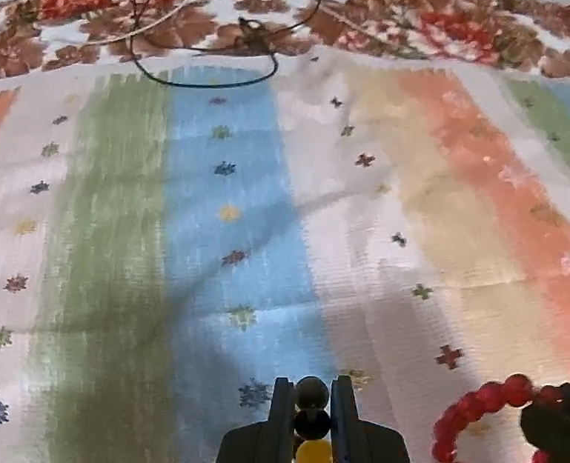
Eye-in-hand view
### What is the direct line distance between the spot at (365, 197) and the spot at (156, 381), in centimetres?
24.6cm.

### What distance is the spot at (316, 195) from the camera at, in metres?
0.419m.

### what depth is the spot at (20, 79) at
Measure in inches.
21.5in.

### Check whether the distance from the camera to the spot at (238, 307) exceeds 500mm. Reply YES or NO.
NO.

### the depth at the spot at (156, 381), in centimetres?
28.6cm.

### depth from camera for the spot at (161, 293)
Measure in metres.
0.335m.

